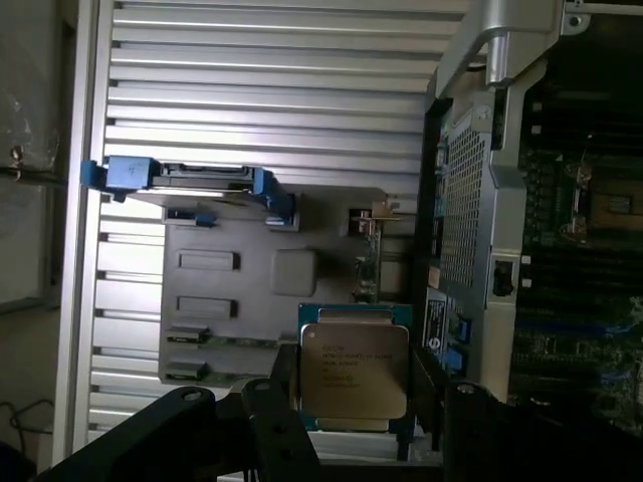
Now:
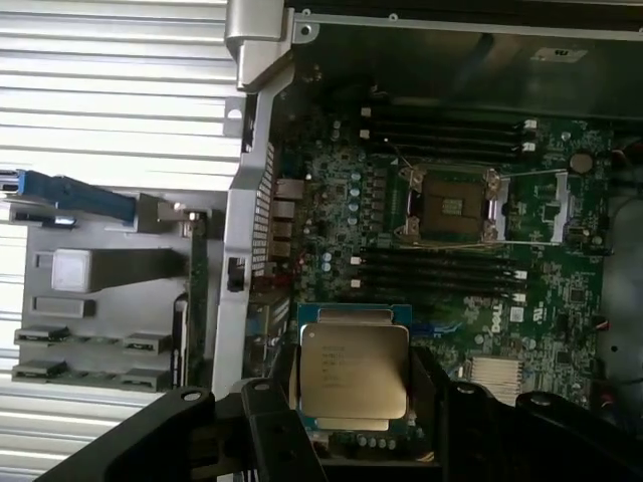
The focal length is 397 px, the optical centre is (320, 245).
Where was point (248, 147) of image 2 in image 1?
[499, 144]
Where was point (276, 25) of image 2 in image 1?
[547, 16]
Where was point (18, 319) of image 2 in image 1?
[157, 320]
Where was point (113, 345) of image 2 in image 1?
[262, 347]
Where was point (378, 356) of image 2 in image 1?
moved
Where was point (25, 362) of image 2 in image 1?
[167, 364]
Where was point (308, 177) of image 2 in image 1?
hidden
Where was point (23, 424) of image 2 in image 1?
hidden
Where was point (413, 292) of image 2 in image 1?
[578, 292]
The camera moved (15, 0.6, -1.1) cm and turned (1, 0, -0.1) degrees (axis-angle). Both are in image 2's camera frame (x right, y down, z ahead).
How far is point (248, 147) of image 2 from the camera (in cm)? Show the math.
Same point in image 1: (499, 144)
Lens distortion: small
Without the rotation = (499, 144) rotated by (-1, 0, 0.1) degrees = (498, 152)
Shift in x = 498 - 248 = 250 px
Pixels from centre = 498 - 320 = 178 px
Depth = (focal length * move right - pixels from centre * move ahead) / shift = (397 * 15 - 178 * (-1.1)) / 250 = (5955 - (-195.8)) / 250 = 6150.8 / 250 = 24.6 cm
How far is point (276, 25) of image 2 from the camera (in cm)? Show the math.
Same point in image 1: (547, 16)
Lens distortion: small
Without the rotation = (547, 16) rotated by (-1, 0, 0.1) degrees = (545, 26)
Shift in x = 545 - 276 = 269 px
Pixels from centre = 545 - 320 = 225 px
Depth = (focal length * move right - pixels from centre * move ahead) / shift = (397 * 15 - 225 * (-1.1)) / 269 = (5955 - (-247.5)) / 269 = 6202.5 / 269 = 23.1 cm
